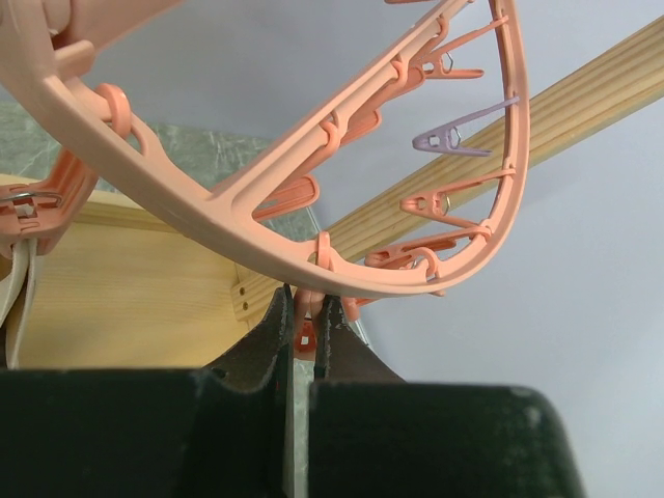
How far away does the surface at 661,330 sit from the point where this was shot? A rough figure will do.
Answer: About 21 inches.
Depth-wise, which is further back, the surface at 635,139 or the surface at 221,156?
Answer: It's the surface at 221,156.
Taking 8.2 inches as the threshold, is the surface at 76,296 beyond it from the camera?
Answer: yes
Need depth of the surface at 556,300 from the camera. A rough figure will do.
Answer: Its depth is about 24 inches.
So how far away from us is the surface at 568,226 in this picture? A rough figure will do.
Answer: About 23 inches.
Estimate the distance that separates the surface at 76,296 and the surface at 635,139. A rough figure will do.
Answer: The distance is about 28 inches.
